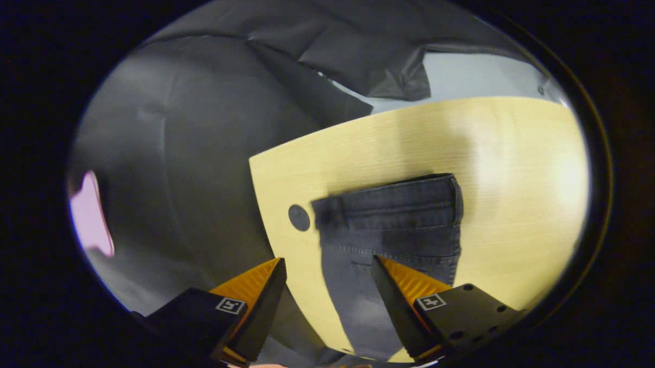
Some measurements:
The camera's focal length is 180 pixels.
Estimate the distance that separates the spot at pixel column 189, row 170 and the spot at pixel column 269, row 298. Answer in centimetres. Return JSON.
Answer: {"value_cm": 31.6}
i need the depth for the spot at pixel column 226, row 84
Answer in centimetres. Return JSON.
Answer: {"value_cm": 29.3}
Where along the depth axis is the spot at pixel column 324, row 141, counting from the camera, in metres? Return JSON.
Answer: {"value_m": 0.256}
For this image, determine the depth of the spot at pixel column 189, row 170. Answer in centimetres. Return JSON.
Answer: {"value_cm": 26.5}
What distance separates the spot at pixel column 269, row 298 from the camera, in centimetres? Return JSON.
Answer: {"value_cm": 8.5}
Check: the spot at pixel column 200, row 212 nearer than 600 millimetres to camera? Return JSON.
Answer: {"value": true}
